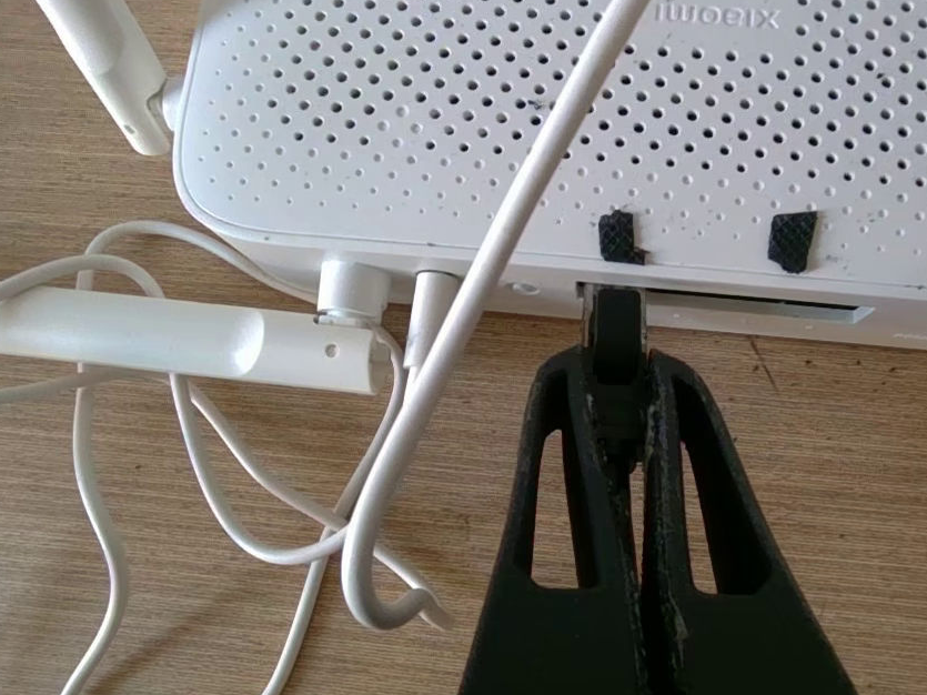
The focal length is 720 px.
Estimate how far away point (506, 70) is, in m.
0.150
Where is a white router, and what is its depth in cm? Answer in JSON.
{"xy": [925, 170], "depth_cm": 14.2}
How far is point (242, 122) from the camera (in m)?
0.150
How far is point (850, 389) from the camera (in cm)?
16.7
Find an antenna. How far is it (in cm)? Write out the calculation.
Pixel: (131, 79)
Opposite edges: (88, 80), (149, 42)
Size in pixels = sqrt((149 - 88)**2 + (80 - 42)**2) = 72 px
True size ~ 1.5 cm
Depth = focal length * true size / size in pixels = 720 * 1.5 / 72 = 15.0 cm
